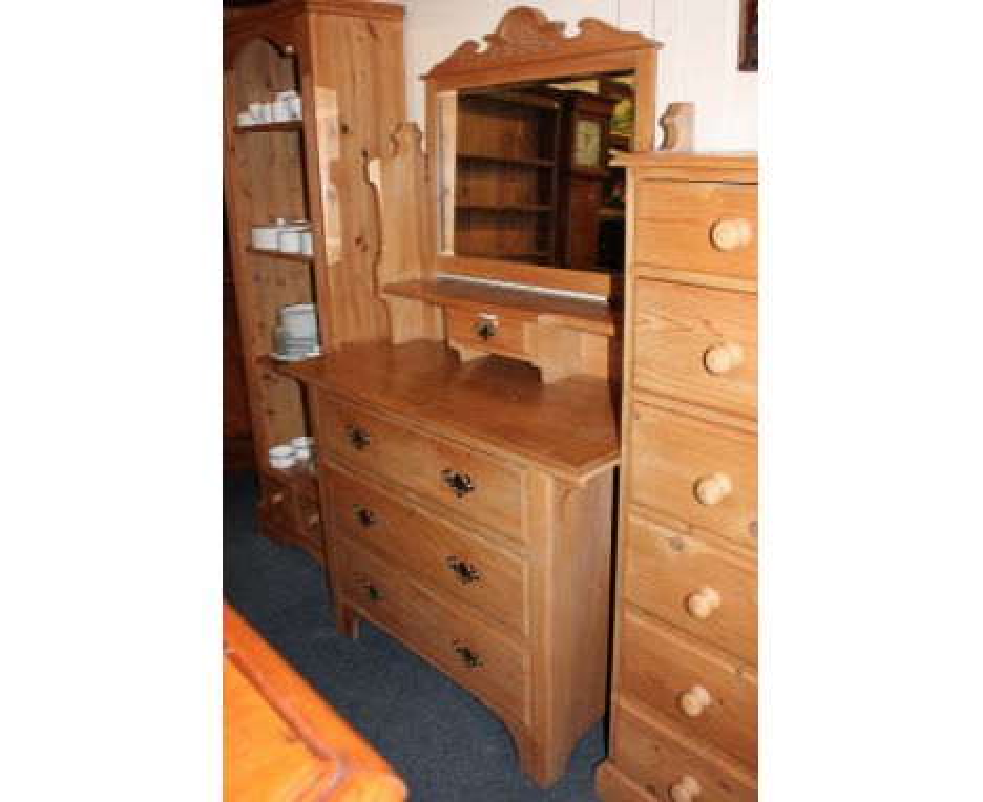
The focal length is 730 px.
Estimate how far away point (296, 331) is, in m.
2.730
